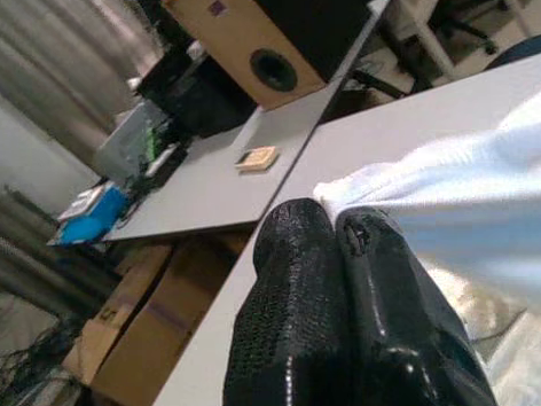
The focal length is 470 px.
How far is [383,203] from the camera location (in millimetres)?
95

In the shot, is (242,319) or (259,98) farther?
(259,98)

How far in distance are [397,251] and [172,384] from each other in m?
0.612

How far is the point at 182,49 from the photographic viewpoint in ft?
3.731

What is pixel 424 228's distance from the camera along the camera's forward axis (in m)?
0.097

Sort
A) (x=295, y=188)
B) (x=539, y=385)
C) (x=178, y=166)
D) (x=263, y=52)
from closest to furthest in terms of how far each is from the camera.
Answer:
(x=539, y=385) → (x=295, y=188) → (x=263, y=52) → (x=178, y=166)

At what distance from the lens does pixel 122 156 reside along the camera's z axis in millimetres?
1329

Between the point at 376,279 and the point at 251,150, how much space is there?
84.6 centimetres

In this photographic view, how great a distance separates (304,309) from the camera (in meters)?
0.062

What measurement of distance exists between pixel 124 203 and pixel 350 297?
4.334 feet

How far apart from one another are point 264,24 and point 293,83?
134mm

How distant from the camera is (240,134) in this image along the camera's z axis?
1.068 metres

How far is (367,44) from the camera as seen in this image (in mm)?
929

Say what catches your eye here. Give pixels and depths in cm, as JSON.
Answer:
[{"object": "wooden speaker", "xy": [267, 6], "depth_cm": 84.0}]

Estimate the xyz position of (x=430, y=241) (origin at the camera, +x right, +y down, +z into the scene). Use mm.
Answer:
(34, 8, 98)

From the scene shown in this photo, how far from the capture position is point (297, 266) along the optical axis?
0.228ft

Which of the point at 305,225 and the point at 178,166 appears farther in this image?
the point at 178,166

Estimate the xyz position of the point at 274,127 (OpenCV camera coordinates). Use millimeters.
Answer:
(6, -155, 946)
